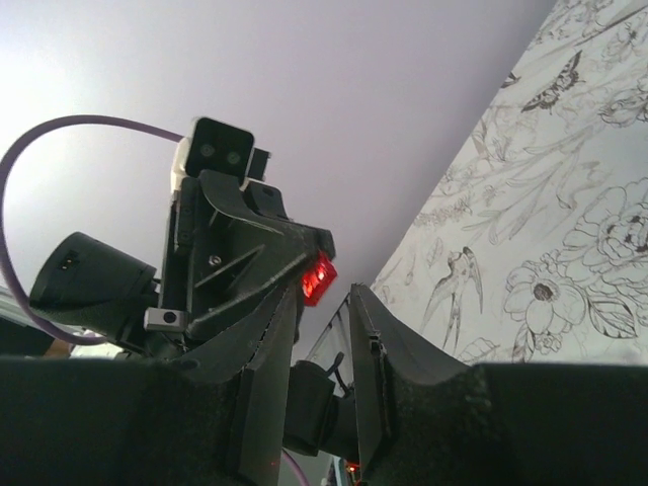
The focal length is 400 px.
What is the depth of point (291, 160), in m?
0.65
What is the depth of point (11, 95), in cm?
58.1
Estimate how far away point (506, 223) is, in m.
0.45
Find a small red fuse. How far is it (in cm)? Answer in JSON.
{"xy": [319, 277], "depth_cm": 14.6}
